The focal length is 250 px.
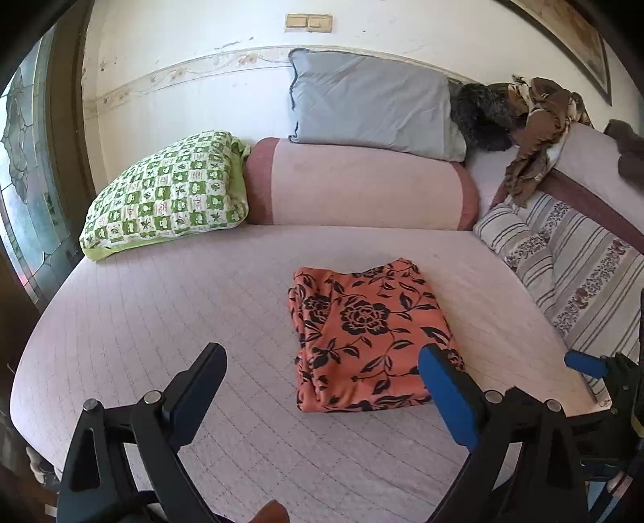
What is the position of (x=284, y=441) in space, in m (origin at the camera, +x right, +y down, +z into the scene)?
(-0.037, 0.171, 0.212)

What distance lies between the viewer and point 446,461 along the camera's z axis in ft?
0.594

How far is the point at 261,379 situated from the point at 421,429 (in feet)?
0.643

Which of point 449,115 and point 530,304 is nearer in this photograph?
point 530,304

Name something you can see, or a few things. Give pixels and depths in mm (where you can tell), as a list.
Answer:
- pale quilted bed (161, 306): 368 mm
- pink bolster (362, 185): 668 mm
- grey pillow (374, 109): 665 mm
- striped cushion (564, 262)
- window (24, 181)
- green checked pillow (165, 197): 492 mm

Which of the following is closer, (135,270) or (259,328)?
(259,328)

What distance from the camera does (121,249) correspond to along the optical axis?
49.2 centimetres

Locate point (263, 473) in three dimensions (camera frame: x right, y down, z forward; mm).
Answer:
(-56, 193, 181)

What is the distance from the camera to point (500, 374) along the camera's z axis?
0.870ft

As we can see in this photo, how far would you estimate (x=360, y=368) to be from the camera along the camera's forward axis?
0.259m

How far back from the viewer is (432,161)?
0.702 metres

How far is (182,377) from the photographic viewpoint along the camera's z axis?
7.8cm

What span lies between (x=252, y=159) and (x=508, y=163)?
0.888 metres

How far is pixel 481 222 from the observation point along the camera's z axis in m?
0.675

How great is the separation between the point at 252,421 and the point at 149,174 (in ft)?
1.995

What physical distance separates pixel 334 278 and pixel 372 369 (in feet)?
0.529

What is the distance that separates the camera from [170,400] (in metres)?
0.065

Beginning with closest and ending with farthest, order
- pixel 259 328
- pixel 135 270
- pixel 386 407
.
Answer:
pixel 386 407 < pixel 259 328 < pixel 135 270
